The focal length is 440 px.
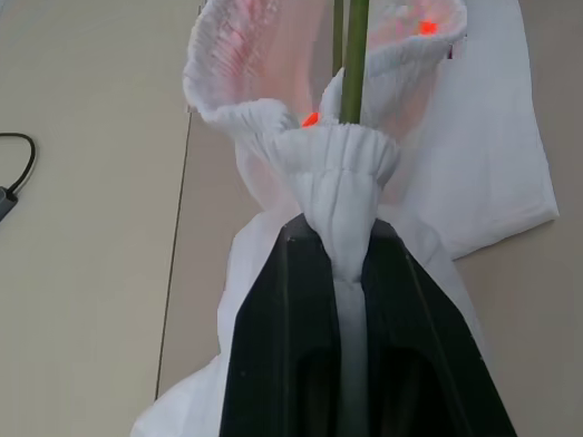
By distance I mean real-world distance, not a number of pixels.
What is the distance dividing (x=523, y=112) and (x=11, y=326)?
1.400ft

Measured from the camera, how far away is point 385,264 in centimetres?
6.7

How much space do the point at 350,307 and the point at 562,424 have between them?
191 mm

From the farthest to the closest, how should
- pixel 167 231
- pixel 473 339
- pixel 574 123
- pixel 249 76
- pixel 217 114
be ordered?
1. pixel 167 231
2. pixel 574 123
3. pixel 249 76
4. pixel 217 114
5. pixel 473 339

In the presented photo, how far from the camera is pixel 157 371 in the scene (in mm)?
294

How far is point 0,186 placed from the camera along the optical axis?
0.44m

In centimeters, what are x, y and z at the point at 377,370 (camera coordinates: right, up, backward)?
(1.2, -2.1, -6.2)

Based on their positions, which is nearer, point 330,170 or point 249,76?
point 330,170

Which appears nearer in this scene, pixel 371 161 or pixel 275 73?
pixel 371 161

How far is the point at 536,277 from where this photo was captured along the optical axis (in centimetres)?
23.2

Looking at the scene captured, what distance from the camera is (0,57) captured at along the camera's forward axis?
637 millimetres

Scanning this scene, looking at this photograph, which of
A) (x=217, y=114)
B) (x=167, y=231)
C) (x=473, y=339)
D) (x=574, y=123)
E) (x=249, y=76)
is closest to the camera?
(x=473, y=339)

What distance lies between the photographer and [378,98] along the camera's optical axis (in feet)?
0.30

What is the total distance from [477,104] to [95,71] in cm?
43.0

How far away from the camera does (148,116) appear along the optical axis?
16.90 inches

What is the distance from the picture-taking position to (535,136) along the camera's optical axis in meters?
0.26

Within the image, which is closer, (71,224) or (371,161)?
(371,161)

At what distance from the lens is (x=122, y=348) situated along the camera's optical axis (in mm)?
314

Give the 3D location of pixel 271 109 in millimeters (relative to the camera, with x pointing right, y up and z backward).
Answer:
(-4, 21, -84)

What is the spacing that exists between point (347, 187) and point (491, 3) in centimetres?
33.5

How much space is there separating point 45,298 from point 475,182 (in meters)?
0.35

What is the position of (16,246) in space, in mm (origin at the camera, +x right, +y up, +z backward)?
(-265, -28, -418)
